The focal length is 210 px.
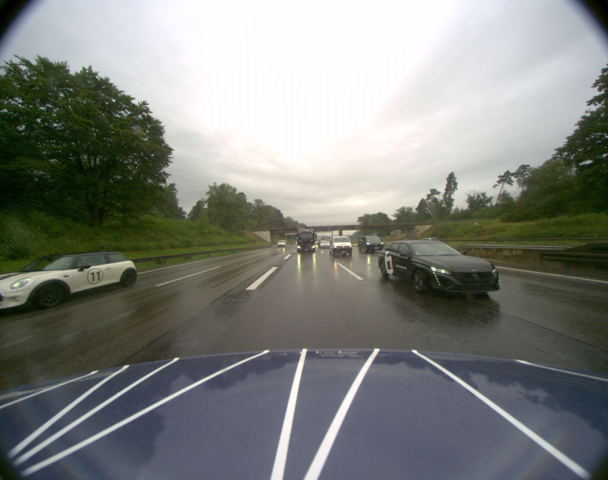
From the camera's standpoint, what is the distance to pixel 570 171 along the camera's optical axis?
4115cm

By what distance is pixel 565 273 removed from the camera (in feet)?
28.2

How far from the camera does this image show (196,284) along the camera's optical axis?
8.88 meters

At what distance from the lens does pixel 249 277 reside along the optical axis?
1025cm

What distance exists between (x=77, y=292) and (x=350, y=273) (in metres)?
9.66

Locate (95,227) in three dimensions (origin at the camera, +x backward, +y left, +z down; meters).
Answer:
(-19.61, 19.25, -1.33)

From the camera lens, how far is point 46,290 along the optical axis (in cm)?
552

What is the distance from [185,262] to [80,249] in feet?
21.6

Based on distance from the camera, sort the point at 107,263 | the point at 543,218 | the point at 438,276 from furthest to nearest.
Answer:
the point at 543,218, the point at 107,263, the point at 438,276

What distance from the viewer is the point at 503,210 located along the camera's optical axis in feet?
232

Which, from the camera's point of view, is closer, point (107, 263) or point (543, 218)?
point (107, 263)

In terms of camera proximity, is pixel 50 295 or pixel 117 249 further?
pixel 117 249

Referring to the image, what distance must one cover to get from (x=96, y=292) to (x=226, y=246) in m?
29.4

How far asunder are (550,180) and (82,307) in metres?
67.5

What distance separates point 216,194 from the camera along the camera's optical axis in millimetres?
47321

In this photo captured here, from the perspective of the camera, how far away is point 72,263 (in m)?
7.37

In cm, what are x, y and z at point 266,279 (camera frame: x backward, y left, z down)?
(-943, 170, 163)

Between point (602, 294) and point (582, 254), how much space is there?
1.09 m

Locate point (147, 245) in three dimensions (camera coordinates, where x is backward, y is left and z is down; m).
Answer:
(-19.61, 14.47, 0.23)

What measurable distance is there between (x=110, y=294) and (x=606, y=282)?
1428 centimetres

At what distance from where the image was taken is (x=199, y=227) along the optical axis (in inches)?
1450

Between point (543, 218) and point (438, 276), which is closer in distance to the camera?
point (438, 276)

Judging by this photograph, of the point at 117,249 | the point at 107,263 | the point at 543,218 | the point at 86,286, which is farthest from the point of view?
the point at 543,218
